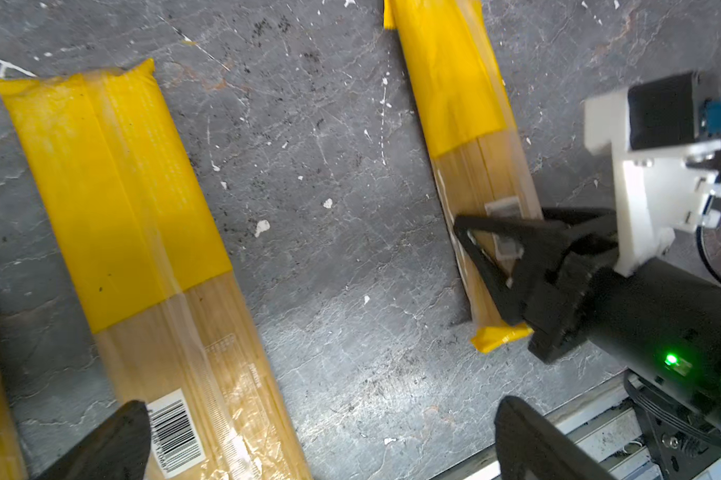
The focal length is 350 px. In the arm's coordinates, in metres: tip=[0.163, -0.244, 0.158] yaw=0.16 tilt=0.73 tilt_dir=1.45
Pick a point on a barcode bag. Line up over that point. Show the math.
Barcode bag: at (176, 336)
Where the gripper would land: (269, 363)
Gap right in the picture ~ -0.055 m
Gap up in the picture ~ 0.016 m
Picture right, in the arm's axes = (cos(yaw), sin(yaw)) = (cos(0.16), sin(0.16)) = (0.987, 0.159)
Picture up, in the arm's axes = (-sin(yaw), cos(yaw)) = (-0.159, 0.987)
Move = gap right * picture right + gap up * picture up = -0.055 * (0.987, 0.159) + 0.016 * (-0.159, 0.987) = (-0.057, 0.007) m
Target = tip + move = (0.163, -0.244) + (-0.057, 0.007) = (0.106, -0.237) m
Distance to move = sqrt((-0.057)**2 + 0.007**2) = 0.057 m
Lined up before moving (within 0.02 m)? 0.057 >= 0.02, so no
